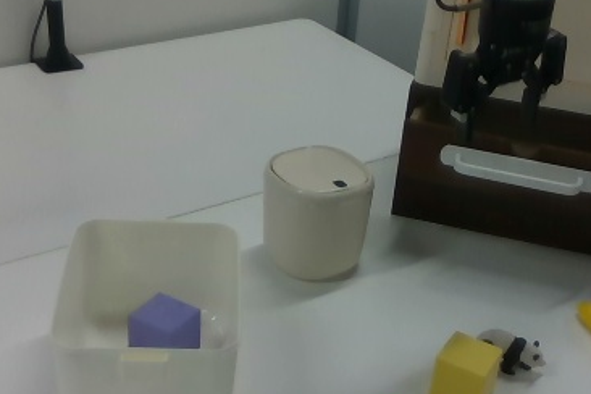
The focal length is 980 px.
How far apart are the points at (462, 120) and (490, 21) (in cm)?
11.1
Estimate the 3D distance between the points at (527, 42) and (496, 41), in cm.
3.1
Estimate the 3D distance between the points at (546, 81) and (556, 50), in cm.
3.9
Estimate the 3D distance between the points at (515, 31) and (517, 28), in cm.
0.4
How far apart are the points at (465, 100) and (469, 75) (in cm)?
3.5
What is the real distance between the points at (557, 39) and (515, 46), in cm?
8.5
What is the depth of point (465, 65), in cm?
101.9
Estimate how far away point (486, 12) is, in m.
1.014
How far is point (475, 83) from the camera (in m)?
1.058
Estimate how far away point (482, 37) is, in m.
1.032
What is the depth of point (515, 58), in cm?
105.2
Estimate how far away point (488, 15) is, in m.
1.012
